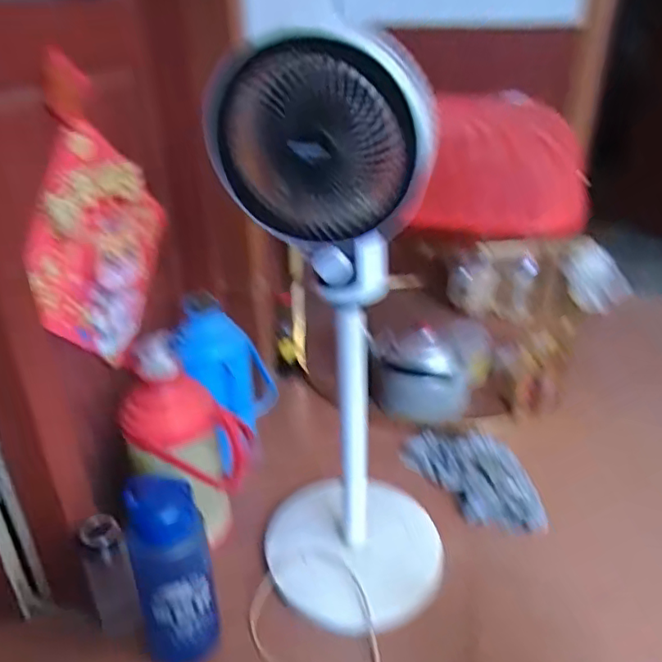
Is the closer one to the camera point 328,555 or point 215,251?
point 328,555

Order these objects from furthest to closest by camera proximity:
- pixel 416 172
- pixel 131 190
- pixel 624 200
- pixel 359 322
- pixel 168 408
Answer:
1. pixel 624 200
2. pixel 131 190
3. pixel 168 408
4. pixel 359 322
5. pixel 416 172

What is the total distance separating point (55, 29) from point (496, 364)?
1118 mm

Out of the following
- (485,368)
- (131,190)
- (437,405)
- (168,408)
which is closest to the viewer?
(168,408)

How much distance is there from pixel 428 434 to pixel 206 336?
53.3cm

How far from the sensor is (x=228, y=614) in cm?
93.4

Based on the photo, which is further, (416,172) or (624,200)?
(624,200)

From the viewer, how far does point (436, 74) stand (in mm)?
1392

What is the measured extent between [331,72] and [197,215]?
59.1cm

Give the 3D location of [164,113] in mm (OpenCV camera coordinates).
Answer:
(-304, -397, 1086)

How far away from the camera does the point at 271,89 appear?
1.961 ft

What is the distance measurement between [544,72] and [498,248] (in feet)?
2.193

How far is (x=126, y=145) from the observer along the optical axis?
1169 millimetres

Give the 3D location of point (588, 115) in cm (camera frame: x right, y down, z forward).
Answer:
(72.6, -60.8, 167.5)

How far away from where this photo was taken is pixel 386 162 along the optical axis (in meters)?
0.595

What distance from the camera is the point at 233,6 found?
1684 mm

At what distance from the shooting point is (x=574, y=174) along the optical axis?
1290 mm

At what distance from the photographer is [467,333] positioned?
4.907 feet

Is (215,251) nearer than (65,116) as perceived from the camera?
No

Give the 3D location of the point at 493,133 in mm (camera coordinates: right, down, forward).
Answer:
(355, -430, 1297)

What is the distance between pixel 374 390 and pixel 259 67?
0.866m

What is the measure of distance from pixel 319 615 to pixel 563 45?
4.666ft

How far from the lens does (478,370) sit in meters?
1.476
